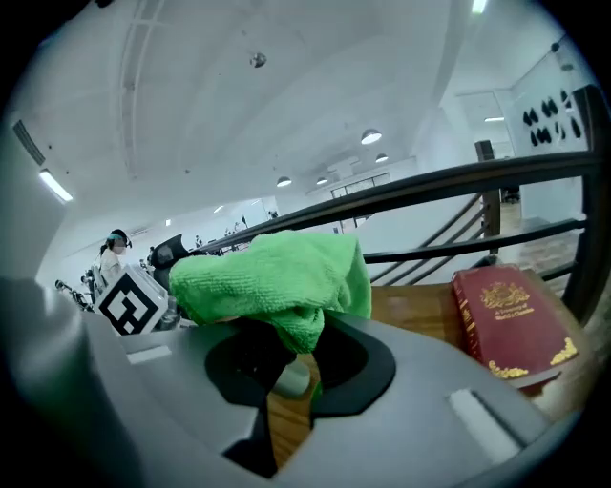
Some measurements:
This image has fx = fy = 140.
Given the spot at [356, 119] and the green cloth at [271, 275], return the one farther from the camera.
spot at [356, 119]

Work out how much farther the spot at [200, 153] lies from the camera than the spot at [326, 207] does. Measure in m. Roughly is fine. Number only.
2.4

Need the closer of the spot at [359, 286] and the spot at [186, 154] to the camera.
spot at [359, 286]

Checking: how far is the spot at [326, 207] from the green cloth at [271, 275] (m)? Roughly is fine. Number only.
0.5

